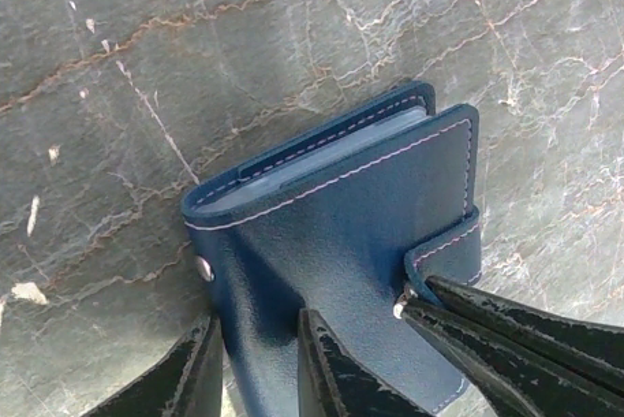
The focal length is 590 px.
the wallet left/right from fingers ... Right: 1.6 centimetres.
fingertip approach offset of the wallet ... 1.0 centimetres.
